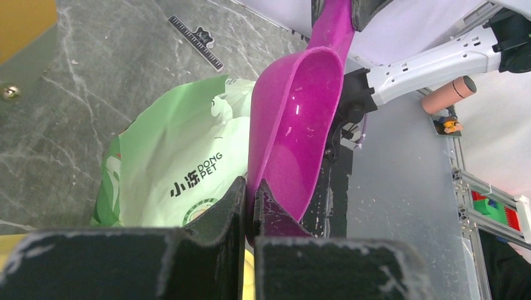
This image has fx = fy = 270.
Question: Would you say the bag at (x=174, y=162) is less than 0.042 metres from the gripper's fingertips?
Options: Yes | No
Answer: No

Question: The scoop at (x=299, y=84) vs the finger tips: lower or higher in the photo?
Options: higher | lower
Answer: higher

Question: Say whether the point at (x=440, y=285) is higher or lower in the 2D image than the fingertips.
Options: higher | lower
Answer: lower

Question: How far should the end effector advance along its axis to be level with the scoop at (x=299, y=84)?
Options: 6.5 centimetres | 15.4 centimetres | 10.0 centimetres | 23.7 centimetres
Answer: 6.5 centimetres

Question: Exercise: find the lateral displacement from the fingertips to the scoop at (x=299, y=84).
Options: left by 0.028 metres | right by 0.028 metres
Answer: right by 0.028 metres

